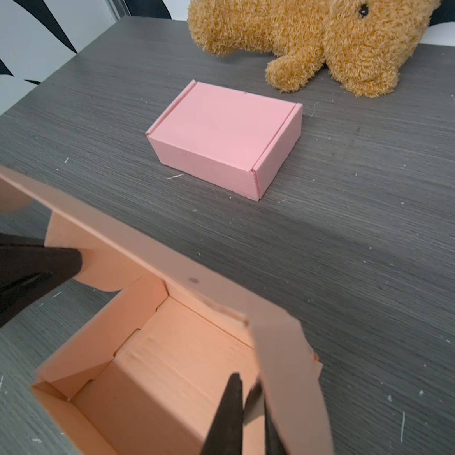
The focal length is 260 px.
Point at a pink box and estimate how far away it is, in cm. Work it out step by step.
Position in the image: (225, 135)
Endpoints: (204, 179), (240, 91)
Span in pixels = sqrt((240 - 204)**2 + (179 - 91)**2) = 95 px
True span ~ 10.9 cm
Depth = focal length * true span / span in pixels = 260 * 10.9 / 95 = 29.8 cm
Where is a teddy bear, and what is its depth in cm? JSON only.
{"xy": [361, 37], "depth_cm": 29.5}
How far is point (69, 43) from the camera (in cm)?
59.2
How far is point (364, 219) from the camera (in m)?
0.252
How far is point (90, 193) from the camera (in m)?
0.338
